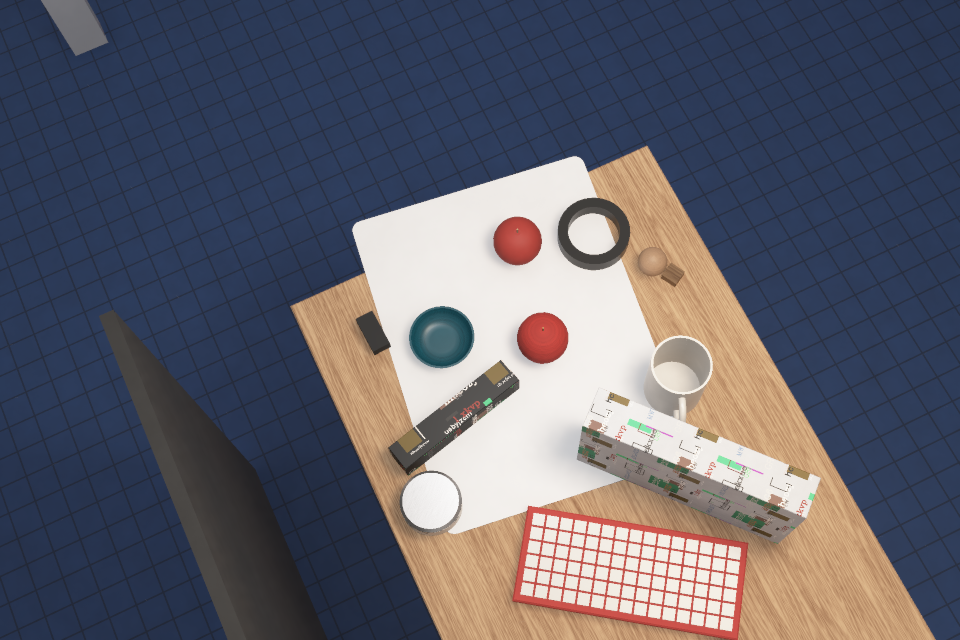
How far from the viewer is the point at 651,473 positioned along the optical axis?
5.519 feet

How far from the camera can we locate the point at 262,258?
2.694m

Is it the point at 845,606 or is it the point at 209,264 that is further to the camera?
the point at 209,264

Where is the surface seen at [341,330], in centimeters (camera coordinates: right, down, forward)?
(-20.1, 1.5, 186.6)

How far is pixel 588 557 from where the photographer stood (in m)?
1.726

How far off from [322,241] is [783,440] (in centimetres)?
123.0

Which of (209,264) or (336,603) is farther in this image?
(209,264)

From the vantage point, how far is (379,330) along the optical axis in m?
1.842

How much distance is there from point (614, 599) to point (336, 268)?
3.893 feet

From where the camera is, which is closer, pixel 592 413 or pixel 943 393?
pixel 592 413

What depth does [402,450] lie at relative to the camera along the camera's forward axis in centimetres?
175.7

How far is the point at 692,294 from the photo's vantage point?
6.125ft

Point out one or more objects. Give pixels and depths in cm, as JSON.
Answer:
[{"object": "block", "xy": [672, 274], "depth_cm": 186.4}]

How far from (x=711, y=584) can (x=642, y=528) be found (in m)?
0.116

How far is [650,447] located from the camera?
159.9cm

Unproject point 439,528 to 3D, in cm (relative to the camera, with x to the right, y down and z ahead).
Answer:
(-5.5, 28.1, 172.9)

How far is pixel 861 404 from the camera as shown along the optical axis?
8.362 ft

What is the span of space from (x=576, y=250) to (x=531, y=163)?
91.2 centimetres
